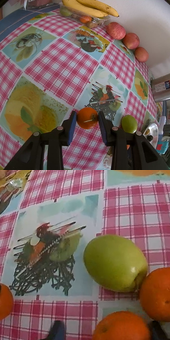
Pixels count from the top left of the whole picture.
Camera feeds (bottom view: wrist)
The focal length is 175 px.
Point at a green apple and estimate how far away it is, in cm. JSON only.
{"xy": [115, 262], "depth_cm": 11.4}
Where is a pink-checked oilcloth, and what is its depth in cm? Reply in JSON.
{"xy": [163, 220], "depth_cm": 15.0}
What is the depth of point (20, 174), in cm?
25.1
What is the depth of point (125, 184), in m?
0.17
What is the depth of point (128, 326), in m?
0.10
